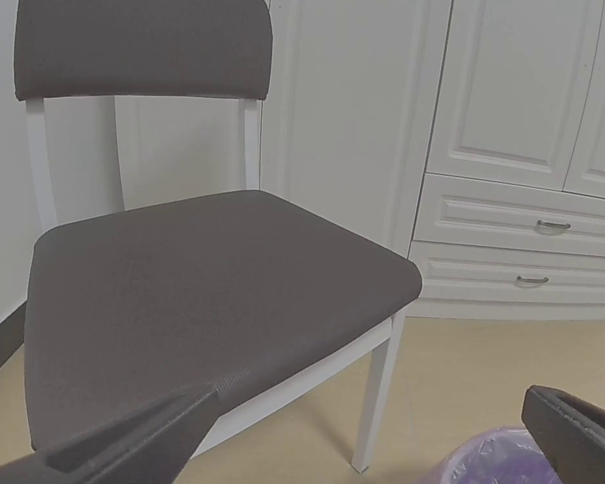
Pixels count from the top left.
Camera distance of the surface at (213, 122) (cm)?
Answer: 78.1 centimeters
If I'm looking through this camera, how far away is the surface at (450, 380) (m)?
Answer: 0.745 meters
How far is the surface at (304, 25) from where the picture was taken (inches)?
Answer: 26.0 inches
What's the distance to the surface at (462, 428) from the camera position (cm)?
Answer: 61.9 centimeters
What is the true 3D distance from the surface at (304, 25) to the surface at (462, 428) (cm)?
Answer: 94.3 centimeters
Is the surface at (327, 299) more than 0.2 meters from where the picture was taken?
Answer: yes
